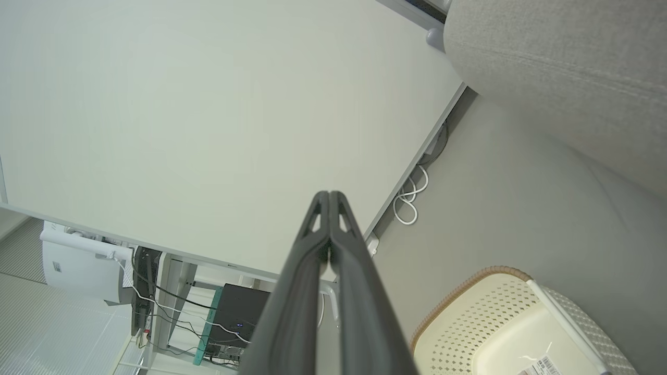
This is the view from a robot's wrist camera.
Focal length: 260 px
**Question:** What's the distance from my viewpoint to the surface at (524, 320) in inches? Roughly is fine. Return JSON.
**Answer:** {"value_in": 17}

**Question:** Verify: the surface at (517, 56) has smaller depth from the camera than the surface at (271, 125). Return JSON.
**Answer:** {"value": true}

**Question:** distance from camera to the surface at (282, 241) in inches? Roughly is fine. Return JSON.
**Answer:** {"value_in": 37}

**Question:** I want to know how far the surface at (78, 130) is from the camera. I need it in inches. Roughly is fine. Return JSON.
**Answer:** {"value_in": 27}

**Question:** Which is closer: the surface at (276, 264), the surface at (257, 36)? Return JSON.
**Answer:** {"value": "surface at (257, 36)"}

